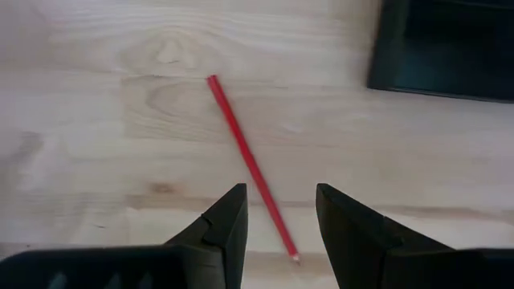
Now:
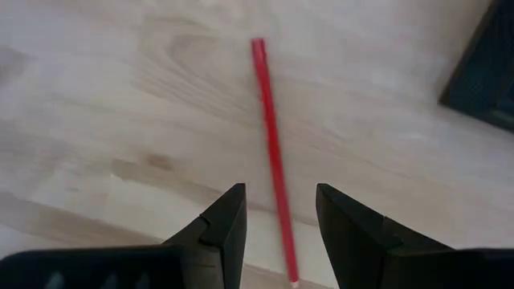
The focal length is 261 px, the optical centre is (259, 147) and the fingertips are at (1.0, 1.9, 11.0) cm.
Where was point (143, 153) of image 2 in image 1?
[148, 185]
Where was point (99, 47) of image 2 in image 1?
[93, 114]
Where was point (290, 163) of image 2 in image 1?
[263, 163]
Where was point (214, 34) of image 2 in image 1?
[178, 81]
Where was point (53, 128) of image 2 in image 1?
[75, 184]
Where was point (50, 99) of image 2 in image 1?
[66, 162]
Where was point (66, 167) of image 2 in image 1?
[91, 211]
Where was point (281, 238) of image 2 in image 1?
[273, 223]
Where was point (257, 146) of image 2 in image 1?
[233, 156]
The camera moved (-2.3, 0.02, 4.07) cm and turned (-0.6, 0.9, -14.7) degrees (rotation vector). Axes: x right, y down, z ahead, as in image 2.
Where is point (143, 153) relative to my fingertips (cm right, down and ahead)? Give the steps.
Same point in image 1: (148, 185)
Lens distortion: small
Corrected for the turn = (148, 185) rotated by (0.6, -0.9, 14.7) degrees = (138, 152)
Disparity in x = 138 - 143 = -5 px, too small to triangulate
Depth by eye: about 16.7 cm
Right of the camera = (x - centre x) * depth / focal length = (143 - 259) * 16.7 / 261 = -7.4 cm
Down from the camera = (y - centre y) * depth / focal length = (153 - 147) * 16.7 / 261 = 0.4 cm
Offset = (right, down, depth) - fingertips = (-7.4, 0.4, 16.7) - (1.0, 1.9, 11.0) = (-8.4, -1.5, 5.7) cm
Between the fingers? no
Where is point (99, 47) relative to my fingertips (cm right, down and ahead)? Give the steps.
Same point in image 1: (93, 114)
Lens distortion: small
Corrected for the turn = (93, 114) rotated by (0.6, -0.9, 14.7) degrees = (101, 69)
Disparity in y = 69 - 47 = 22 px
Pixels from centre = 69 - 147 = -78 px
Depth = (focal length * move down - pixels from centre * move ahead) / disparity = (261 * 0.02 - (-78) * 4.07) / 22 = (5.22 - (-317.46)) / 22 = 322.68 / 22 = 14.7 cm
Right of the camera = (x - centre x) * depth / focal length = (99 - 259) * 14.7 / 261 = -9.0 cm
Down from the camera = (y - centre y) * depth / focal length = (47 - 147) * 14.7 / 261 = -5.6 cm
Offset = (right, down, depth) - fingertips = (-9.0, -5.6, 14.7) - (1.0, 1.9, 11.0) = (-10.0, -7.5, 3.7) cm
Between the fingers? no
